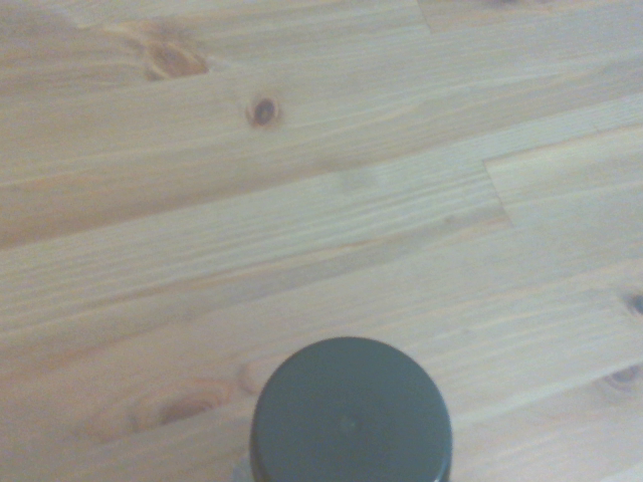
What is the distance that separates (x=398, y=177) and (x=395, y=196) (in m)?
0.01

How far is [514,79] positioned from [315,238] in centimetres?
18.2

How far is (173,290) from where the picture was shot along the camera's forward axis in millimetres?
320

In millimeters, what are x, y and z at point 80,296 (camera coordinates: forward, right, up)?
(311, -121, -25)

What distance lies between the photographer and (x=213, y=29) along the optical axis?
0.38 metres

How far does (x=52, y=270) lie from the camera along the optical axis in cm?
31.4

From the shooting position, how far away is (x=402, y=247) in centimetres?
35.2

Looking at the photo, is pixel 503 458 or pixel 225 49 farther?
pixel 225 49

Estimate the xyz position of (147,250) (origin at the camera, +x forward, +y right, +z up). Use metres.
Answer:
(0.326, -0.092, -0.001)

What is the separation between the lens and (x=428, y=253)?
0.35m

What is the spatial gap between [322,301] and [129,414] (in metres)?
0.11

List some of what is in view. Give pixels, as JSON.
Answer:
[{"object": "black cap", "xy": [351, 416]}]

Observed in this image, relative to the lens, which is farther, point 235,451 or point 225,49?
point 225,49

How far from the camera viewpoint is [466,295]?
1.141 ft

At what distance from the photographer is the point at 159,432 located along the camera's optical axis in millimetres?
295

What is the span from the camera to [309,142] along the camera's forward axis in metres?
0.37

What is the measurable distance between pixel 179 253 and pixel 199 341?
5.0cm
